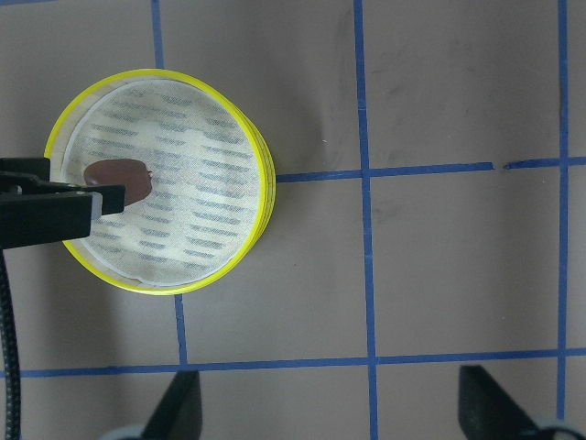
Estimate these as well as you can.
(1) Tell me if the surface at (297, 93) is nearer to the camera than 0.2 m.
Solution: No
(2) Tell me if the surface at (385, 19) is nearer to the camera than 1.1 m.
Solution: Yes
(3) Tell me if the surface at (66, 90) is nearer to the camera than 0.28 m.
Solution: No
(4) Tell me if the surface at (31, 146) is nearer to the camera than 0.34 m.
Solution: No
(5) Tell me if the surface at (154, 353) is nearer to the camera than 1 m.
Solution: Yes
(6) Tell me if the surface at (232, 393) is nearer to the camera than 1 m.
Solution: Yes
